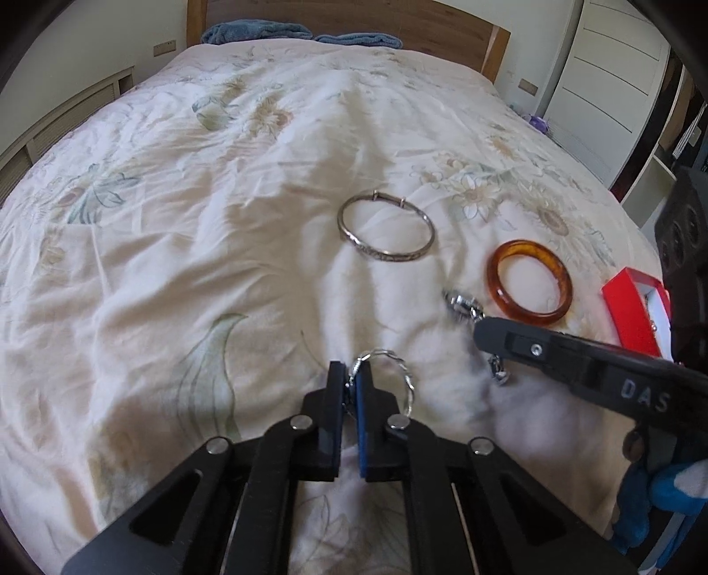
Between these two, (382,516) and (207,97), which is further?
(207,97)

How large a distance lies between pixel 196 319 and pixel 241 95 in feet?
1.406

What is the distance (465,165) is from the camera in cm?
25.3

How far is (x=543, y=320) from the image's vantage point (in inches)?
5.97

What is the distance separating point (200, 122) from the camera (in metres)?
0.242

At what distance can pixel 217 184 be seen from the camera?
175mm

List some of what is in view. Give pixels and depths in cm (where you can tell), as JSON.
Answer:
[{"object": "red box", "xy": [628, 305]}, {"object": "twisted silver ring bangle", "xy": [402, 366]}, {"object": "bed", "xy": [186, 230], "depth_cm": 13.5}, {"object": "plain silver bangle", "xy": [385, 232]}]

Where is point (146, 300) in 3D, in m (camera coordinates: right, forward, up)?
(-0.097, 0.103, -0.001)

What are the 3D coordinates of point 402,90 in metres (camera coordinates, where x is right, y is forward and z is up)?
(0.114, 0.465, 0.459)

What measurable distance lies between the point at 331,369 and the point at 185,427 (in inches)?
2.64

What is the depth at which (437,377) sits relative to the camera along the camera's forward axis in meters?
0.130

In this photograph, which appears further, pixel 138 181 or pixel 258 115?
pixel 258 115

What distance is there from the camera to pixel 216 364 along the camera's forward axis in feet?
0.336

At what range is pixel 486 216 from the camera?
0.211 m

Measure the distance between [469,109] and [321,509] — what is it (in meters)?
0.762

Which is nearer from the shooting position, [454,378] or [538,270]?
[454,378]

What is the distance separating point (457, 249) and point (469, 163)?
15.2 cm

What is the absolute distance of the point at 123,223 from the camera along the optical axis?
13.4 cm
